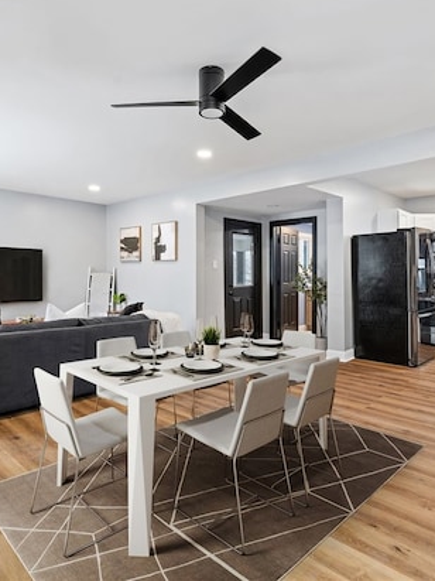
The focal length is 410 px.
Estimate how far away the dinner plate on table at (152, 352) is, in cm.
263.1
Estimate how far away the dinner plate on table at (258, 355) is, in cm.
254.9
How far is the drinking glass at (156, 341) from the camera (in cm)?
246.3
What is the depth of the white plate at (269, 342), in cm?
295.3
